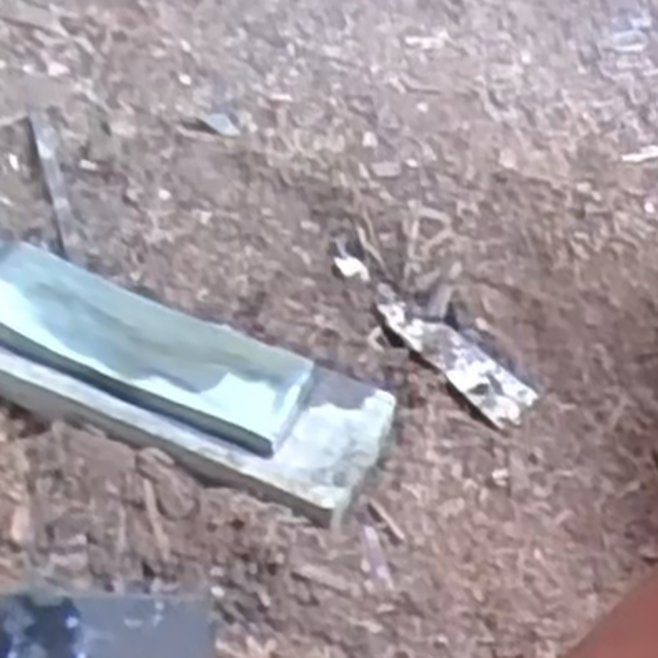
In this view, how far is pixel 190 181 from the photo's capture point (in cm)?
79.1

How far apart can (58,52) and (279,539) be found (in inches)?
17.26

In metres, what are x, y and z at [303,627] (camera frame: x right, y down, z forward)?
(-0.011, 0.133, 0.584)

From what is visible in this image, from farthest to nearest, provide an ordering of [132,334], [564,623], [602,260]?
[602,260] > [132,334] > [564,623]

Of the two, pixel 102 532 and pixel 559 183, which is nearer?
pixel 102 532

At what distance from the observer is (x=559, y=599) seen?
0.603 m

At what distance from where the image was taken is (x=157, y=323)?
65.4cm

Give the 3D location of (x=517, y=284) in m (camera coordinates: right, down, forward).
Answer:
(0.108, -0.025, 0.747)

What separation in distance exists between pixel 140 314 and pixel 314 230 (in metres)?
0.157

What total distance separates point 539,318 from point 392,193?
0.126 metres

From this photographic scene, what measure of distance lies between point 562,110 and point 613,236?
131 millimetres

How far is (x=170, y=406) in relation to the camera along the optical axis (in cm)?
62.9

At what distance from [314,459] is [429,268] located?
0.520 feet

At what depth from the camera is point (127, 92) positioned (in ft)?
2.825

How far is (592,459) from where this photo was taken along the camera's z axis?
2.168ft

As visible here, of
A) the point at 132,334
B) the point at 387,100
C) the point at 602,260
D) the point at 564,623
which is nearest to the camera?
the point at 564,623

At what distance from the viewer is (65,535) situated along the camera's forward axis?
0.604m

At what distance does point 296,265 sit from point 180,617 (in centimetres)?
27.2

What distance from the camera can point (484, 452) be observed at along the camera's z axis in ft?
2.157

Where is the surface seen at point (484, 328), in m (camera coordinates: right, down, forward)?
(0.086, 0.000, 0.720)

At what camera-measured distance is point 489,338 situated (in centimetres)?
71.5

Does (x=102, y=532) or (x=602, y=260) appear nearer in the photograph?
(x=102, y=532)
